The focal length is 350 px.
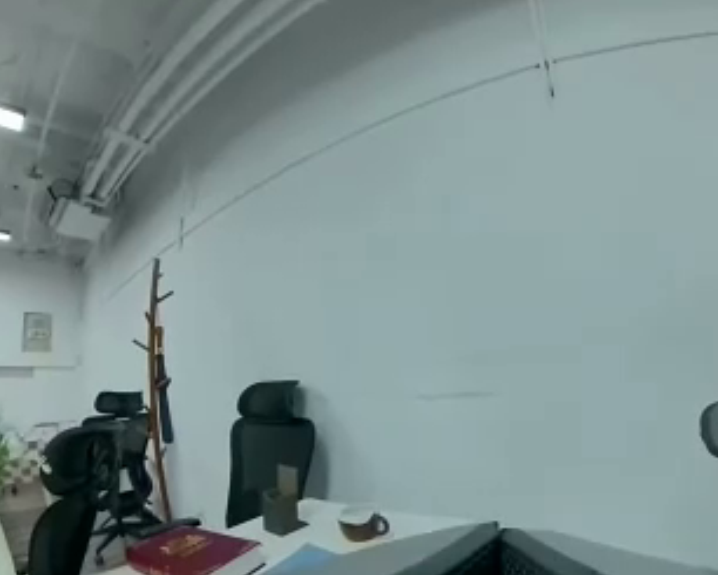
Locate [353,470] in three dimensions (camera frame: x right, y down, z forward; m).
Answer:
(-0.057, 0.667, 1.243)

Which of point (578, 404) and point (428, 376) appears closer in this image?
point (578, 404)

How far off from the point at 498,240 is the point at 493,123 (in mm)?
423

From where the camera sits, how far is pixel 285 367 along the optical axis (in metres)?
1.57

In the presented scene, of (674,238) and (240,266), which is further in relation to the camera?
(240,266)

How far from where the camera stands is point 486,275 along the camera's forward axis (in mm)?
1003

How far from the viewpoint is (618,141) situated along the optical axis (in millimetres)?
799

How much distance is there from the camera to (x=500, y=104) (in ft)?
3.56

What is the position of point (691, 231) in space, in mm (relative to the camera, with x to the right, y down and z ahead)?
(803, -184, 626)

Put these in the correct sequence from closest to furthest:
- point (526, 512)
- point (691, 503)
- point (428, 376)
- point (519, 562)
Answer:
point (519, 562) < point (691, 503) < point (526, 512) < point (428, 376)

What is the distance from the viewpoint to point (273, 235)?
1.78 meters

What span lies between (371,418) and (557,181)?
98.9 cm

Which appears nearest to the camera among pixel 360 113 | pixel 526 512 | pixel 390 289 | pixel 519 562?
pixel 519 562

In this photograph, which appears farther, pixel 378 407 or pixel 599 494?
pixel 378 407

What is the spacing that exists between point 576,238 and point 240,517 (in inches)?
63.16

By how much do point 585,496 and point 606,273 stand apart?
2.041 feet

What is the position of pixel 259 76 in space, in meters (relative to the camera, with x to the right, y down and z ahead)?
(-0.710, -1.341, 2.293)

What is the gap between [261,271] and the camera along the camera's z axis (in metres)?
1.80

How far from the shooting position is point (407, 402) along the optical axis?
3.679 feet

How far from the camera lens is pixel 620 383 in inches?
27.00

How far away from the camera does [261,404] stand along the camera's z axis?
4.757 feet

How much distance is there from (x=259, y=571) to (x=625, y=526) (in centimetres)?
89.3

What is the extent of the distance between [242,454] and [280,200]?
1141 mm
